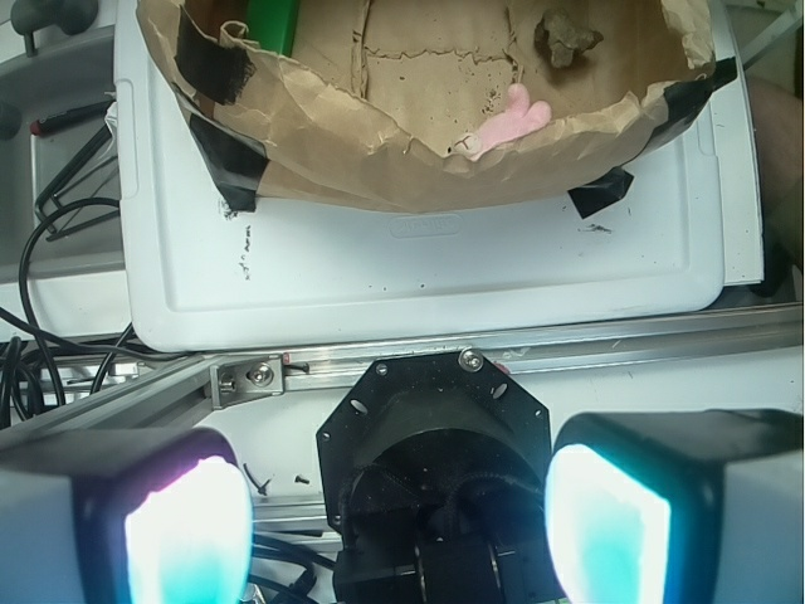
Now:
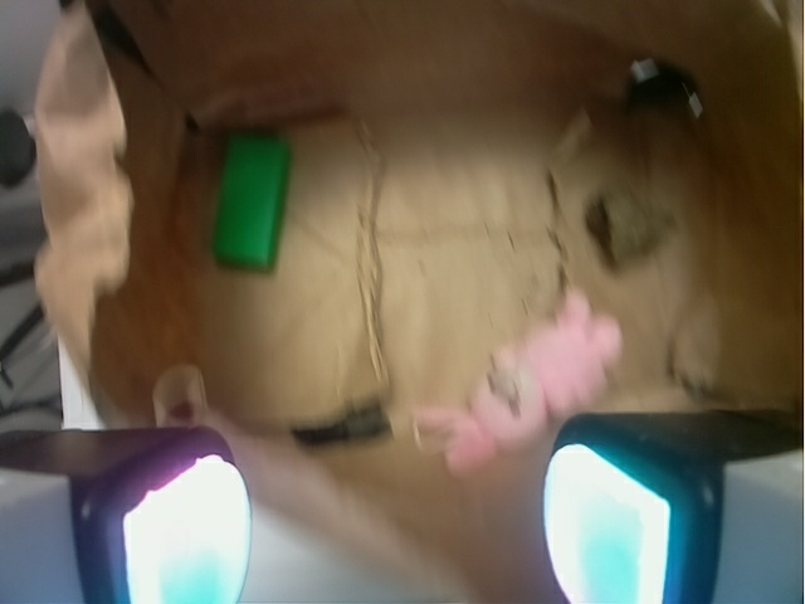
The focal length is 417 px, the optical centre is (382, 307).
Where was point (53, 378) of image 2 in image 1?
[114, 184]
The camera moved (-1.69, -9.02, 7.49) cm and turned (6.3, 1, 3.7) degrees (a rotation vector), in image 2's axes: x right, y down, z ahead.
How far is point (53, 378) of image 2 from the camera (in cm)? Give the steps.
Match in image 1: (114, 184)
Lens distortion: too large to triangulate
Depth ~ 23.8 cm
